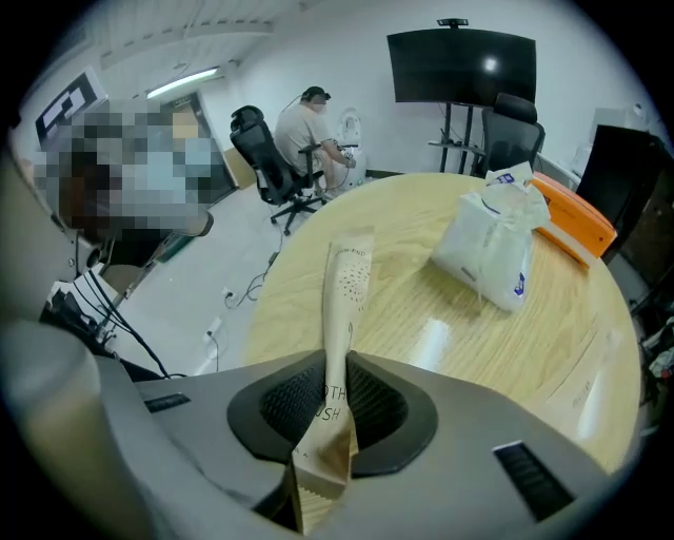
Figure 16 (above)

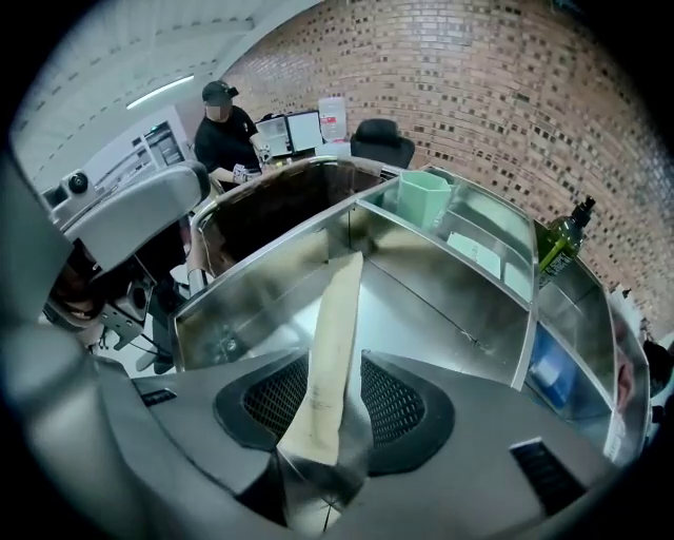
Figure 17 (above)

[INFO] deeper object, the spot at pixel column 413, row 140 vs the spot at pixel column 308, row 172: The spot at pixel column 413, row 140.
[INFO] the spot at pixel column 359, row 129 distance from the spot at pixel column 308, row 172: 1.3 m.
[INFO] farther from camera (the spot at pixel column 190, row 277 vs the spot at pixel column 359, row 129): The spot at pixel column 359, row 129.
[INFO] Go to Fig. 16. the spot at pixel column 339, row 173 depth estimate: 2.0 m.
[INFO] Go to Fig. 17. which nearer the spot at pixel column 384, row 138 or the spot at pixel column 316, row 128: The spot at pixel column 384, row 138.
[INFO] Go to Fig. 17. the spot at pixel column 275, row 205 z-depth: 0.5 m.
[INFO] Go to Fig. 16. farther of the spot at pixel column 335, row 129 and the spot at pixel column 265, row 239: The spot at pixel column 335, row 129.
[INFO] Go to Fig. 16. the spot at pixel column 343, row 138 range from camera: 2.4 m.
